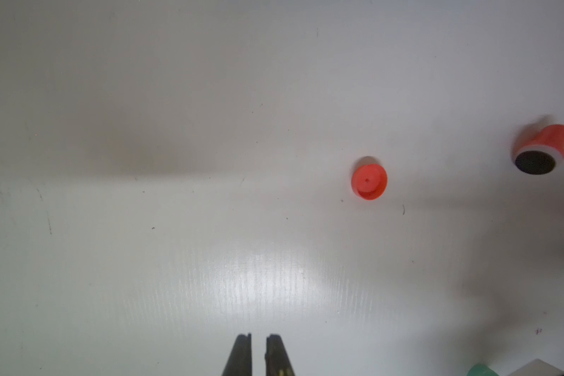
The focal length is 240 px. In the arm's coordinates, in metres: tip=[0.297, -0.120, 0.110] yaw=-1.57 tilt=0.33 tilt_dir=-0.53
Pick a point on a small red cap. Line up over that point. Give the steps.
Small red cap: at (370, 178)
Going straight down, the gripper lands at: (238, 256)
Gap right in the image: about 0.105 m
Gap up in the image: about 0.058 m
Image right, in the arm's axes = (cos(yaw), sin(yaw)) = (cos(-1.57), sin(-1.57)) = (0.001, -1.000)
Image up, in the arm's axes = (-sin(yaw), cos(yaw)) = (1.000, 0.001)
Move = gap right * image right + gap up * image up = 0.105 * (0.001, -1.000) + 0.058 * (1.000, 0.001) = (0.058, -0.105) m
New position = tip + move = (0.297, -0.120) + (0.058, -0.105) = (0.355, -0.225) m
Length of the move = sqrt(0.058^2 + (-0.105)^2) = 0.120 m
Already lined up (within 0.02 m)? 0.120 >= 0.02, so no
